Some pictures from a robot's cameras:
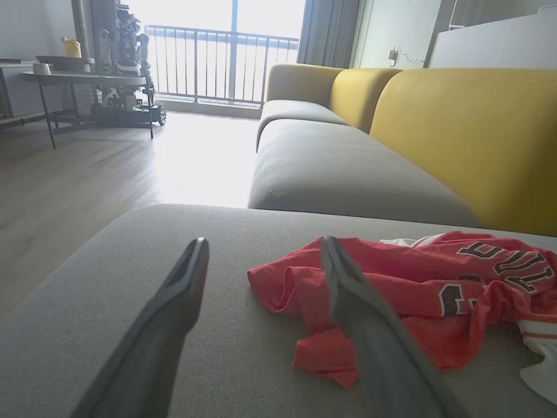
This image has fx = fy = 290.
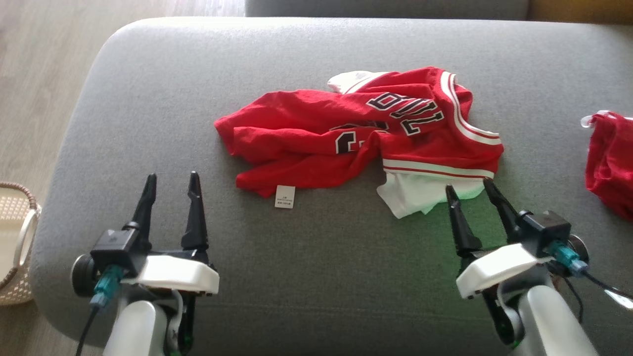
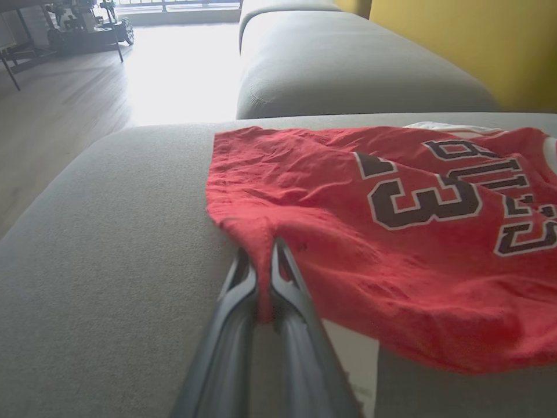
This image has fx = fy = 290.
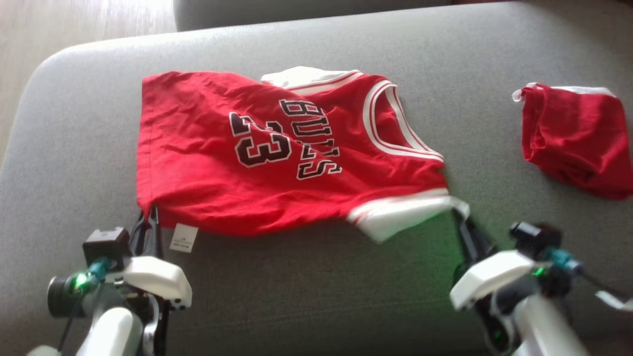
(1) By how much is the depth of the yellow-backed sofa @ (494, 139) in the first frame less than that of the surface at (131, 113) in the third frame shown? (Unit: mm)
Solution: 589 millimetres
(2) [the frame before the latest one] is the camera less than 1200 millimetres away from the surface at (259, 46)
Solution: yes
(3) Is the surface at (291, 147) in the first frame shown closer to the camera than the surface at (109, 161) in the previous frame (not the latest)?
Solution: no
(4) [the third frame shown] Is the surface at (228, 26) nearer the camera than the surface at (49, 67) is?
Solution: no
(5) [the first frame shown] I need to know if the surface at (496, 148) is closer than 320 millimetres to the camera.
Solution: no
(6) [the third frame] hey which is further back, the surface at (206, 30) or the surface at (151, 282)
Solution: the surface at (206, 30)
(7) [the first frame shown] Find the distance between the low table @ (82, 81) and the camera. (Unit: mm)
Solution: approximately 1764 millimetres
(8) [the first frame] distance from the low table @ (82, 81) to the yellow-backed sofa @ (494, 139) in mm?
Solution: approximately 2228 millimetres
